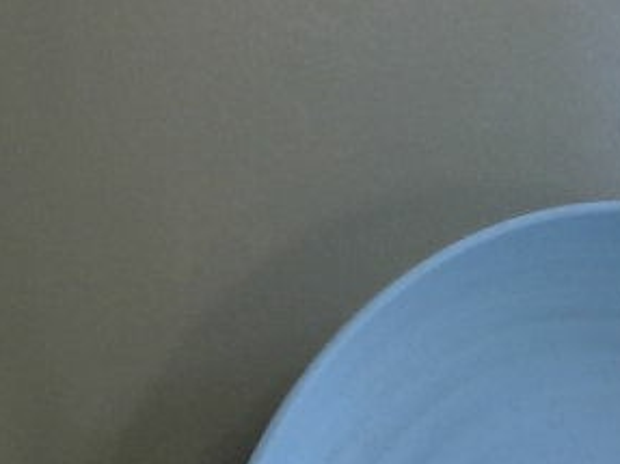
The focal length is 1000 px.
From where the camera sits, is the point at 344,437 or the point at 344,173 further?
the point at 344,173

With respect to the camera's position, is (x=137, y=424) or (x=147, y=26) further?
(x=147, y=26)

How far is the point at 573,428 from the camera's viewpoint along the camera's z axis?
239mm

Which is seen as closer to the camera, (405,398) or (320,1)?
(405,398)

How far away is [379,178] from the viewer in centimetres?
24.7

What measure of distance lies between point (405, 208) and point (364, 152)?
1.7 centimetres

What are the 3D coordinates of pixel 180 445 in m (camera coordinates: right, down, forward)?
(-0.027, 0.045, 0.210)

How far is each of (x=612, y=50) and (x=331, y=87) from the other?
0.284 ft

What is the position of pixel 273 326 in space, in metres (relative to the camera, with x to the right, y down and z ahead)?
(-0.008, 0.021, 0.226)

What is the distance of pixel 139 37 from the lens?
234 mm

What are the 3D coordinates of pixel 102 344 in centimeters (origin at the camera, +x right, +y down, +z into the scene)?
(-4.4, 2.4, 21.1)

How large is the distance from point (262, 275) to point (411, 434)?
1.89 inches

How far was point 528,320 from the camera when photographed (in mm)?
234

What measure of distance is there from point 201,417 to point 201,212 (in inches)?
1.83

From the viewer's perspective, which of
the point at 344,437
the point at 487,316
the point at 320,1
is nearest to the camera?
the point at 344,437

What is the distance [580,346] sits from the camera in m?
0.24

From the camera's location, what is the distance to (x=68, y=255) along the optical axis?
0.700 ft

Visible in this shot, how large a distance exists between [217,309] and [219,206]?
0.080 ft

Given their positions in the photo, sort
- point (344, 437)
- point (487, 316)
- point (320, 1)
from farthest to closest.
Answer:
point (320, 1), point (487, 316), point (344, 437)

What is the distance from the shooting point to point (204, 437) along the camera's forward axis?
0.21m

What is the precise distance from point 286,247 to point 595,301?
74 mm

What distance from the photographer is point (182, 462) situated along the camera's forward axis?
0.21m

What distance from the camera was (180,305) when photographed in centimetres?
21.9
